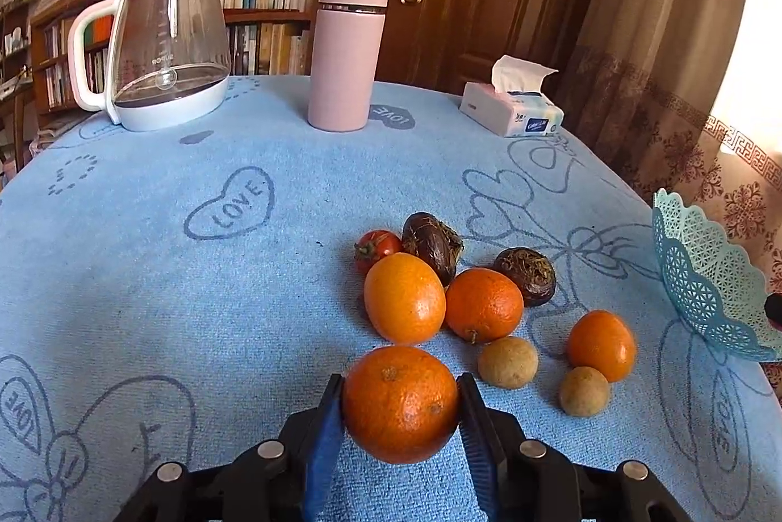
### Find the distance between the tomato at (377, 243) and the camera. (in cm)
Approx. 17.6 cm

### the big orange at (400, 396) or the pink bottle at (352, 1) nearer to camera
The big orange

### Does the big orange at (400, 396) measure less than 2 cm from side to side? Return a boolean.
False

